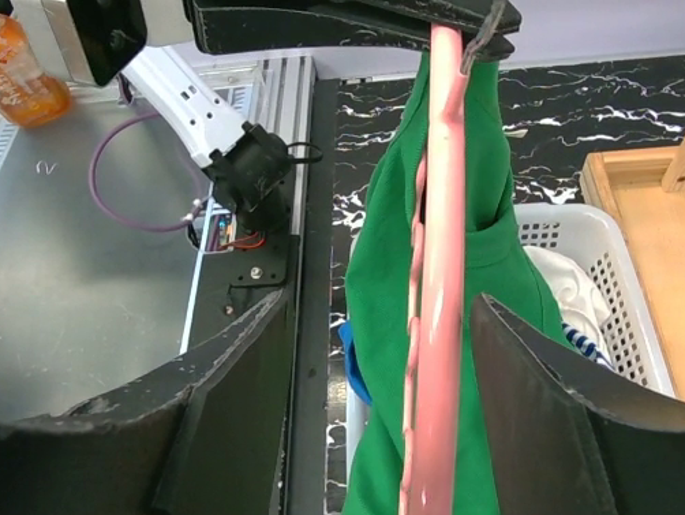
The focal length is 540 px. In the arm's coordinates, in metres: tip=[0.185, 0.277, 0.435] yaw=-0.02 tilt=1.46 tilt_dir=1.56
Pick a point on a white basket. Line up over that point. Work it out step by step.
White basket: pixel (583, 232)
Where the gripper would land: (413, 506)
Gap right in the image: about 0.181 m
Gap up in the image: about 0.236 m
Image right, in the arm's axes = (cos(yaw), sin(yaw)) = (cos(-0.02), sin(-0.02)) = (1.000, -0.020)
Image up, in the arm's axes = (-sin(yaw), cos(yaw)) = (0.020, 1.000)
Move = gap right * image right + gap up * image up = 0.181 * (1.000, -0.020) + 0.236 * (0.020, 1.000) = (0.186, 0.232) m
Goal = tip + move = (0.185, 0.277) + (0.186, 0.232) = (0.371, 0.509) m
Length of the move = sqrt(0.186^2 + 0.232^2) = 0.297 m
Lined up to begin with (within 0.02 m)? 0.297 >= 0.02, so no
